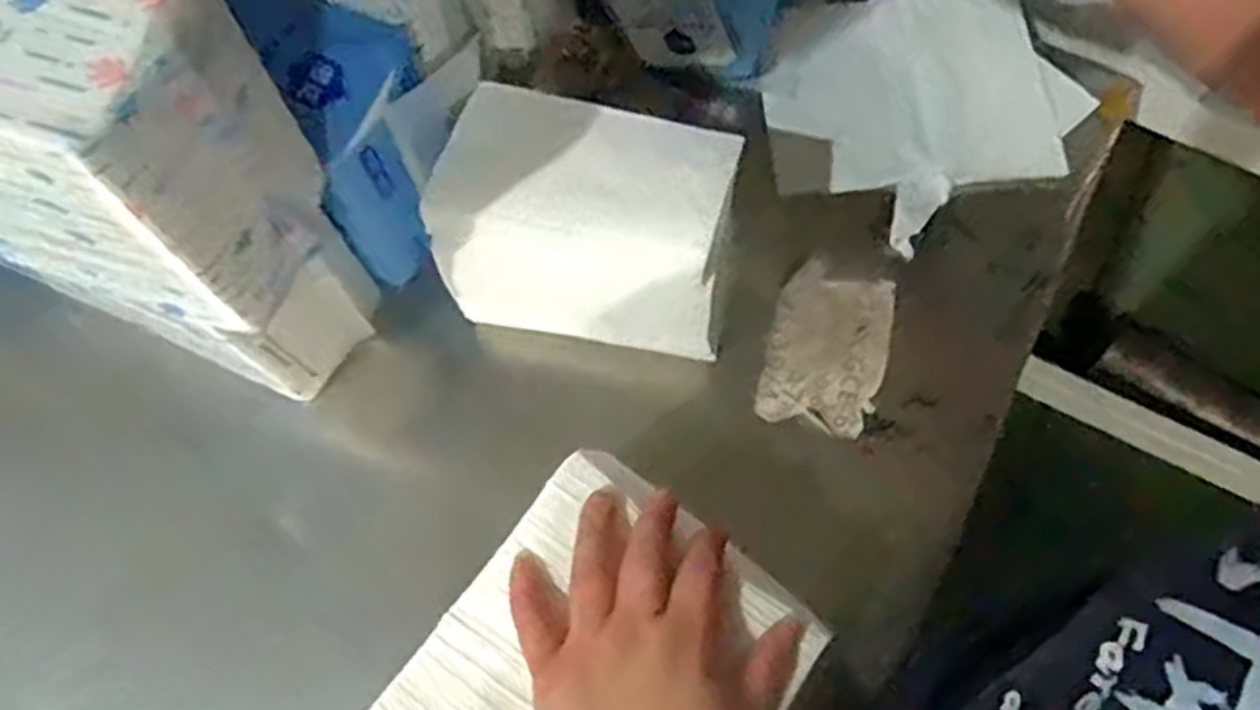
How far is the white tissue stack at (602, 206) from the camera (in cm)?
51.6
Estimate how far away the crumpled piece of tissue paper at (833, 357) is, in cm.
55.3
